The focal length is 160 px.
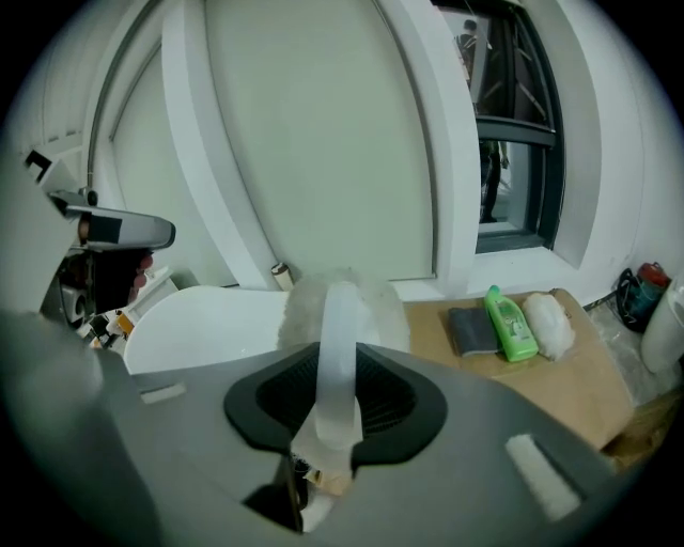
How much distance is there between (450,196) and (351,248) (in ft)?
1.530

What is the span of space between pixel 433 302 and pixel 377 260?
0.371 meters

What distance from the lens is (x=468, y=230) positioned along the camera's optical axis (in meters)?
0.435

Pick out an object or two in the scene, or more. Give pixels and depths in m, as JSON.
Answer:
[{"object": "handle", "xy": [340, 363], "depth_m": 0.086}, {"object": "white tub", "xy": [203, 319], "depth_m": 0.873}]

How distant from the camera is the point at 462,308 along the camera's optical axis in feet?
1.184

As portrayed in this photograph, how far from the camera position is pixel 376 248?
73.4 cm

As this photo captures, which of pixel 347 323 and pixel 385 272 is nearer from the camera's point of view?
pixel 347 323

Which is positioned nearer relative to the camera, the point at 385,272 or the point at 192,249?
the point at 385,272

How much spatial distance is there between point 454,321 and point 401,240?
429 millimetres

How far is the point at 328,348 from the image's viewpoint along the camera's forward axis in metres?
0.091

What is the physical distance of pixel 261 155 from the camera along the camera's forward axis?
578mm

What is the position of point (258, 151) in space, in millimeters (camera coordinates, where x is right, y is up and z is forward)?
(-367, 511, 568)

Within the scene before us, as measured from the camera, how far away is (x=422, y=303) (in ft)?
1.474

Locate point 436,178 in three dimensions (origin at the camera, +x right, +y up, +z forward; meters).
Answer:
(0.324, 0.306, 0.467)

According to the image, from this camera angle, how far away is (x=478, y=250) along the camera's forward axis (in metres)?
0.752

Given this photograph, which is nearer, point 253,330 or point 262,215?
point 262,215

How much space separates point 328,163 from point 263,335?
926mm

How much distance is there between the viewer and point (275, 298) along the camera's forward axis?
748mm
